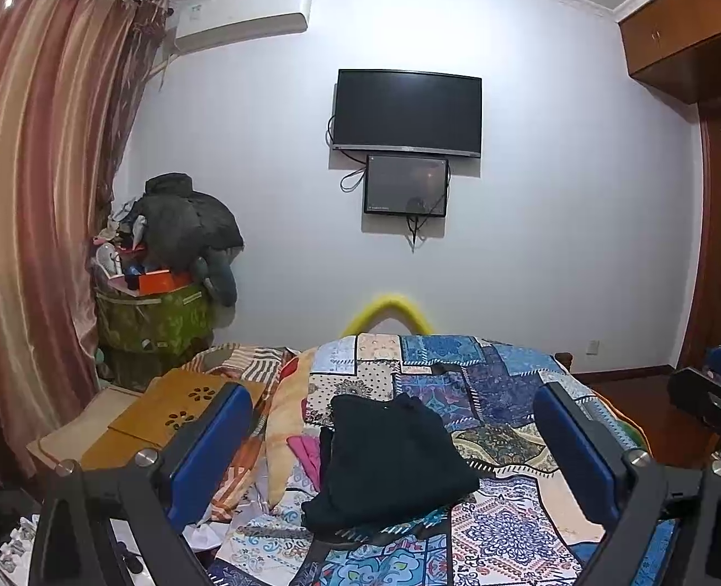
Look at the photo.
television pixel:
(408, 113)
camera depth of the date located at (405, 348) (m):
date not visible
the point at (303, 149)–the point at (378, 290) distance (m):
0.84
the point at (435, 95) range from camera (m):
1.46
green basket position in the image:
(150, 320)
